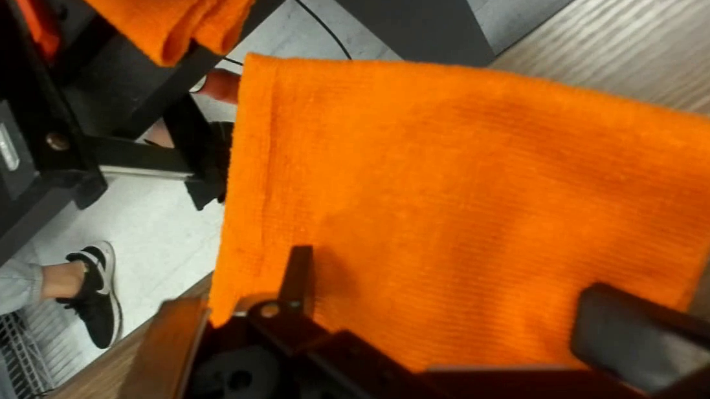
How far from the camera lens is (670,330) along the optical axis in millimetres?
99

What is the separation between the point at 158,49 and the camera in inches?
6.95

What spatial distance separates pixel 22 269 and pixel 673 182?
4.376 ft

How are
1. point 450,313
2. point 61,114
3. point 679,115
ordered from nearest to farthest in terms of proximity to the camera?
1. point 679,115
2. point 450,313
3. point 61,114

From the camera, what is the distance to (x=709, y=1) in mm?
131

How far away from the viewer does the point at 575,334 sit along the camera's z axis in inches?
5.36

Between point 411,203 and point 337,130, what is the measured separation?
3.4cm

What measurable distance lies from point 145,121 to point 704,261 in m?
0.215

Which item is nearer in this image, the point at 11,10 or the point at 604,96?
the point at 604,96

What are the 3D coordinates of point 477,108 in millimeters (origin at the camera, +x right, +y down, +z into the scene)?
(36, -26, 138)

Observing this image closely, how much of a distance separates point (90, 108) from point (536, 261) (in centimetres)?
19.7

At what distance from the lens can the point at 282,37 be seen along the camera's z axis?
3.238 ft

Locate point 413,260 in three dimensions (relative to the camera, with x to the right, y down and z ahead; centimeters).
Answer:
(1.8, 1.9, 14.8)

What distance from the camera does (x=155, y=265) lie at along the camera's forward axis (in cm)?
116.0

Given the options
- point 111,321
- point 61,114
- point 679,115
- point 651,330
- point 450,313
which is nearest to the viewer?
point 651,330

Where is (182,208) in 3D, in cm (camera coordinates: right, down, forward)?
(-40.7, 2.2, 112.7)

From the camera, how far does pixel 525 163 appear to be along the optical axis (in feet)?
0.451

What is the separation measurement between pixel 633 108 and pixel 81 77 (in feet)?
0.713

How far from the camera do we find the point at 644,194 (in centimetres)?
12.9

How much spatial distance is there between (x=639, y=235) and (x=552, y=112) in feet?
0.140

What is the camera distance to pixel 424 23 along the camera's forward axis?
42.2cm

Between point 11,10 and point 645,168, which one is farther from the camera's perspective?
point 11,10

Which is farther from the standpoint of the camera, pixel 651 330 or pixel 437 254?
pixel 437 254
